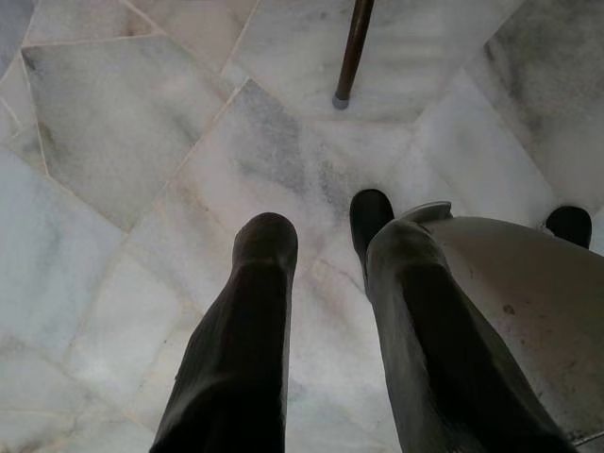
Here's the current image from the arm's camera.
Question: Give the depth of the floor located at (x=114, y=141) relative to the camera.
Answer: 25.0 inches

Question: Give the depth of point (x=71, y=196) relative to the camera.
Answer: 25.7 inches

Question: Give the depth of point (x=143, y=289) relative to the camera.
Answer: 26.1 inches

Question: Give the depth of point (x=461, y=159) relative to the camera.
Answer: 23.9 inches

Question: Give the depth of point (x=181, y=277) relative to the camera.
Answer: 25.9 inches

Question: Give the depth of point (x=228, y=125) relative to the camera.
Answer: 24.4 inches

